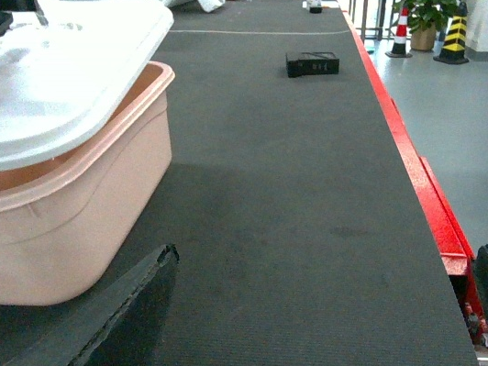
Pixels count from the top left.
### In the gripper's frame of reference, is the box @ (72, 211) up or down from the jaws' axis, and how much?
down by 4.0 inches

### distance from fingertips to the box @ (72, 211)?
about 10.3 inches

